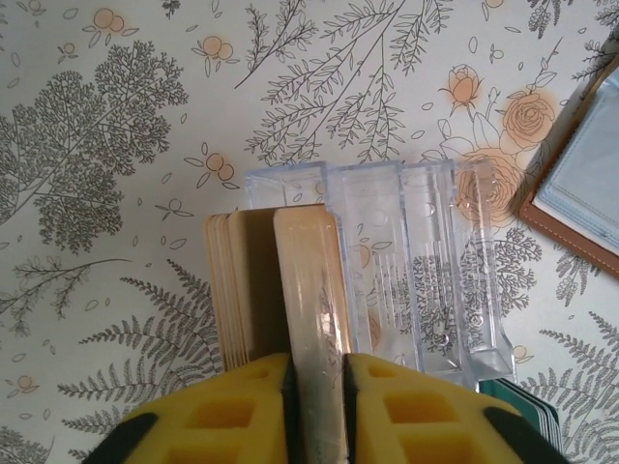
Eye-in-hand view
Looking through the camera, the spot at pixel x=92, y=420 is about 21.0 centimeters away.
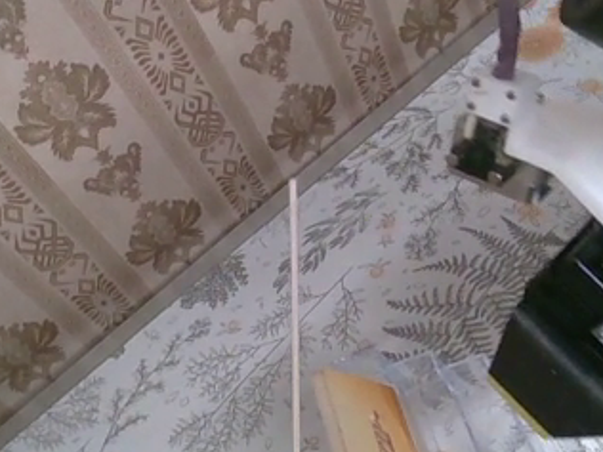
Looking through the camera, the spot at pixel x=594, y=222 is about 27.0 centimeters away.
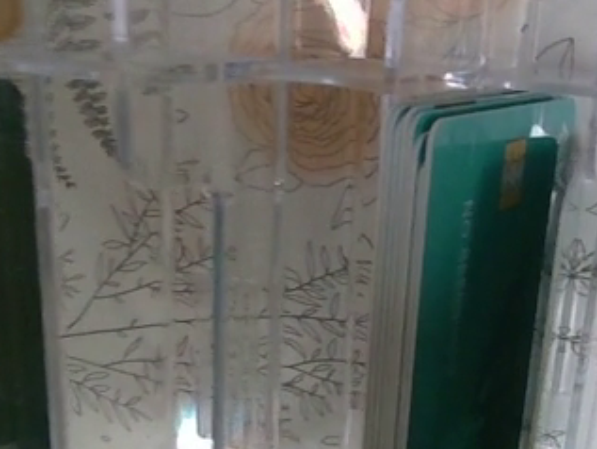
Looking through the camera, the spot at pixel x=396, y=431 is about 10.0 centimeters away.
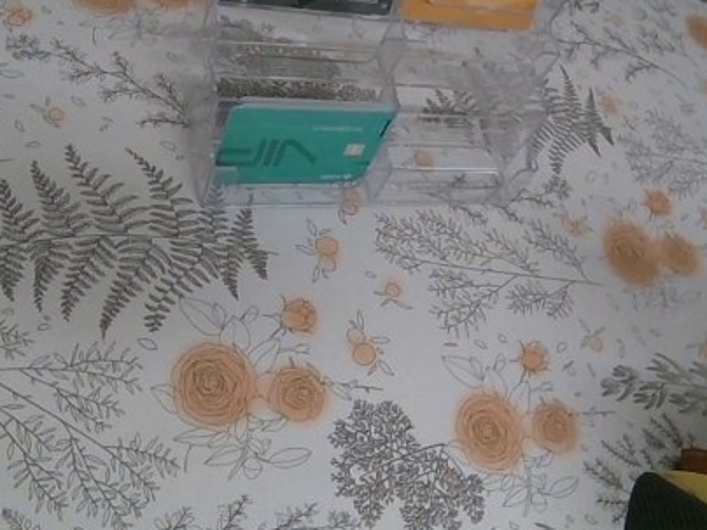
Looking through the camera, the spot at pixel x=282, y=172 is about 36.2 centimeters away.
